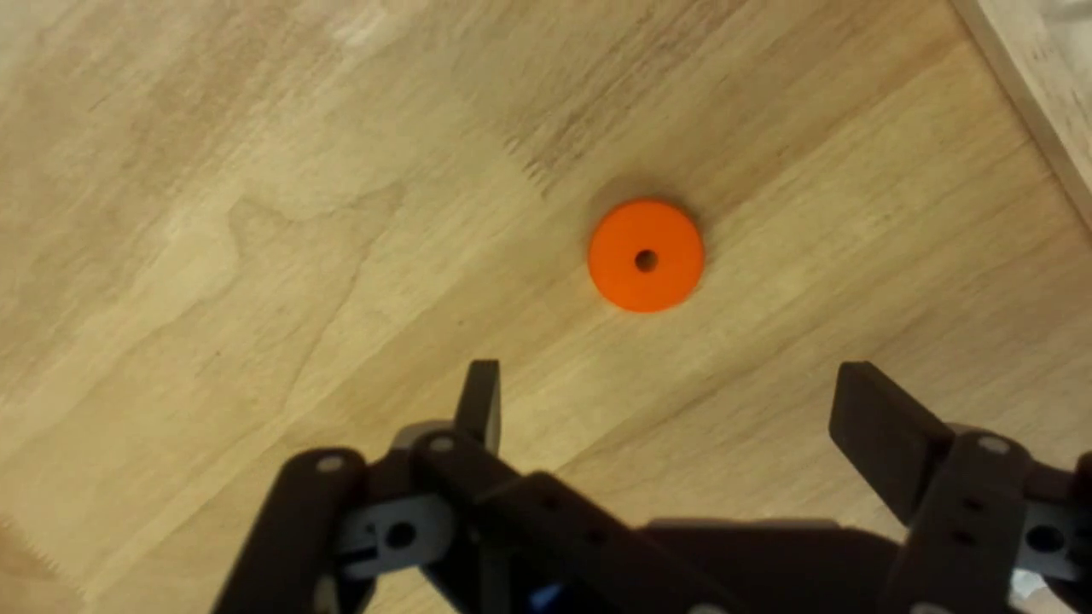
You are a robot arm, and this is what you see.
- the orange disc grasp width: 3.6 cm
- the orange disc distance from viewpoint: 19.4 cm
